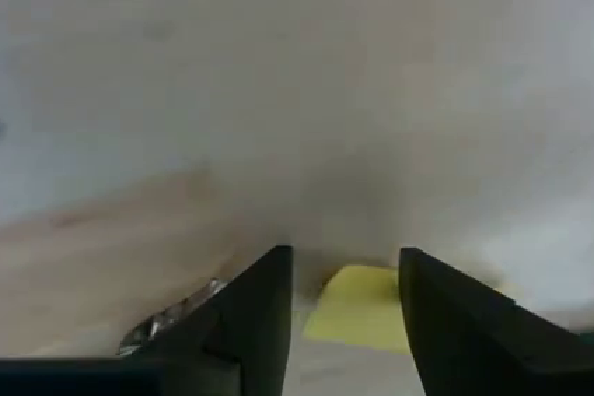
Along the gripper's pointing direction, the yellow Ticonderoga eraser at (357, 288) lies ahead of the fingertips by 9 millimetres.
